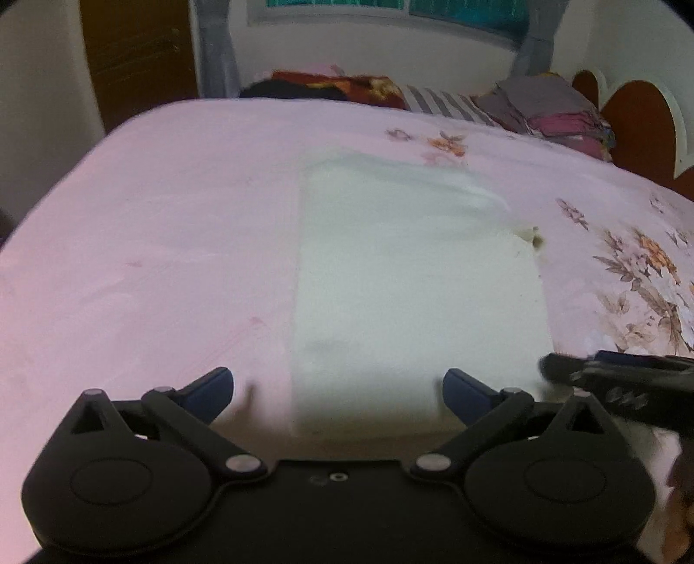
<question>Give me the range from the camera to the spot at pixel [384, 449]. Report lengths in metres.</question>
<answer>Approx. 0.158m</answer>
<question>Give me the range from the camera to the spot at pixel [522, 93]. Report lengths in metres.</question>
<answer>Approx. 1.230m</answer>
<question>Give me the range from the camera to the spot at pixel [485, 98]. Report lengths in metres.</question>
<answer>Approx. 1.450m</answer>
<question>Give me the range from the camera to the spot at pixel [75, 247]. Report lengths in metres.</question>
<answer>Approx. 0.233m</answer>
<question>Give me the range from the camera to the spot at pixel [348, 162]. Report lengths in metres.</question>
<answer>Approx. 0.343m</answer>
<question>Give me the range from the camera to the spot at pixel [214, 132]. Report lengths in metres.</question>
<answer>Approx. 0.395m</answer>
